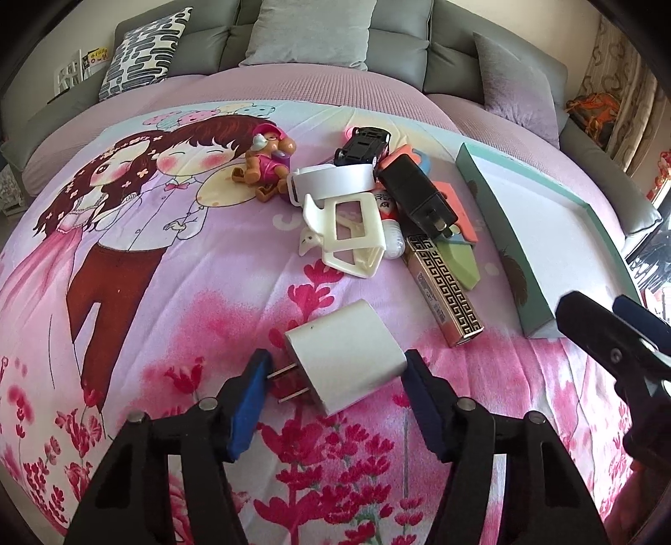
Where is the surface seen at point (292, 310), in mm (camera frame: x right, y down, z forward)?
(-22, 12, 137)

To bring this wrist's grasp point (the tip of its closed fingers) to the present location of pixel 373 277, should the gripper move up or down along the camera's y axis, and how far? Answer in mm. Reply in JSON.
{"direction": "up", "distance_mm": 42}

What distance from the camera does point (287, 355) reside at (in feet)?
0.41

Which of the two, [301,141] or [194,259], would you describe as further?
[301,141]

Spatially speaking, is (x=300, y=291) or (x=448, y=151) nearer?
(x=300, y=291)

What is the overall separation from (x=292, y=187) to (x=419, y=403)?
152 mm

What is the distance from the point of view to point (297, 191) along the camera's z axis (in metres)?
0.16

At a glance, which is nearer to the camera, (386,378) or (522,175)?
(386,378)

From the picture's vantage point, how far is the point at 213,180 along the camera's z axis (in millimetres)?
194

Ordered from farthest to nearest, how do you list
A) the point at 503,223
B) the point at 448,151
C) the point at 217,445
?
1. the point at 448,151
2. the point at 503,223
3. the point at 217,445

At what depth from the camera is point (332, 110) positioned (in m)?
0.31

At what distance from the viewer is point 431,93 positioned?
716 millimetres

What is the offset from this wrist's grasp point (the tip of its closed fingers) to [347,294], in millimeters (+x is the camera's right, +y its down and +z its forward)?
(8, -32, 18)

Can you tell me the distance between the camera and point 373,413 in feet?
0.37

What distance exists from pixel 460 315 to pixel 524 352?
0.216 feet

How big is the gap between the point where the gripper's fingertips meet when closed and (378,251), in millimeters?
62

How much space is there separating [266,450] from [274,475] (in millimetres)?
12

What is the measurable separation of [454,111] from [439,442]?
31.51 inches

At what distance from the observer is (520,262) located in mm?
153

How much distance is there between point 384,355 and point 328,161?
18.7 centimetres

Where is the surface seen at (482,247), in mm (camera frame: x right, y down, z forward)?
(124, -35, 190)

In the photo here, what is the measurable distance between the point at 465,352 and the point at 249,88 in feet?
1.86

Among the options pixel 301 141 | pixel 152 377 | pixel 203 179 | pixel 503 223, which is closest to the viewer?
pixel 152 377

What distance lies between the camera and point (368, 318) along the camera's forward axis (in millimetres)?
116

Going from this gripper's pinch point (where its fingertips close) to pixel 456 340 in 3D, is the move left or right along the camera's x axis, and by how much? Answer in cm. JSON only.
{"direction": "right", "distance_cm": 6.9}

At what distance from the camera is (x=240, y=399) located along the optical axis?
80mm

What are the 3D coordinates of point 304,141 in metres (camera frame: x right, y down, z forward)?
(-0.032, -0.156, 0.239)
